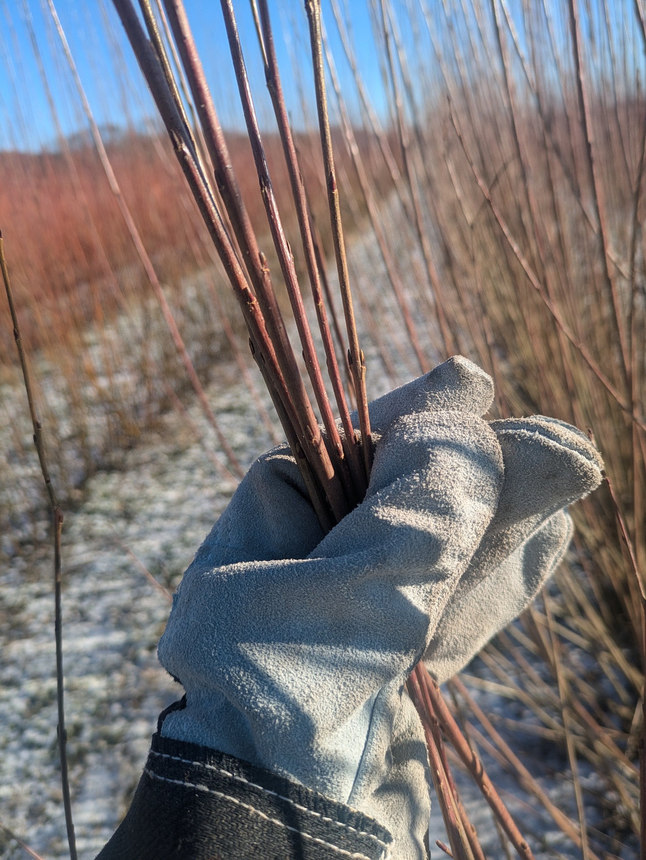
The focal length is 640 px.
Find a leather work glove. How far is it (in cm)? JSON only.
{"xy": [372, 594], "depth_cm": 21.1}
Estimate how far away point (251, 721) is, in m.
0.205
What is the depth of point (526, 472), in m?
0.216
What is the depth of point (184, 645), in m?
0.217
